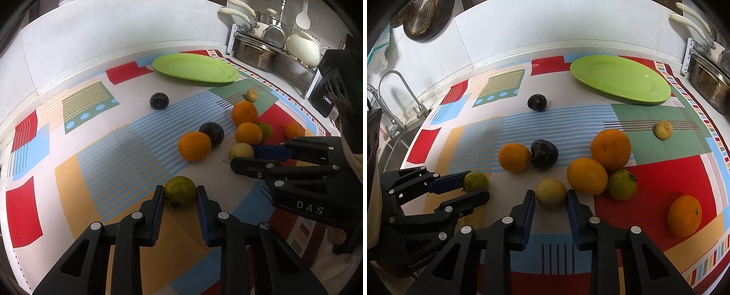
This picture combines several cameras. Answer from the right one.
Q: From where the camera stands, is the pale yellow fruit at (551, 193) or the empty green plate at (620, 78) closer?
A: The pale yellow fruit.
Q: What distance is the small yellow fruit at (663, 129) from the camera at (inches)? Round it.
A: About 5 in.
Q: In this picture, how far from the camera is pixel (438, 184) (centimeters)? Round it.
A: About 11 cm.
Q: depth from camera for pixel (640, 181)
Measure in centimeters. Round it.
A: About 12 cm.
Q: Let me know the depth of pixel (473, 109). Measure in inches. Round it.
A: About 10 in.
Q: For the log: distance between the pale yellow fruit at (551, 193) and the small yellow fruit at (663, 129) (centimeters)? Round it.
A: About 16 cm.
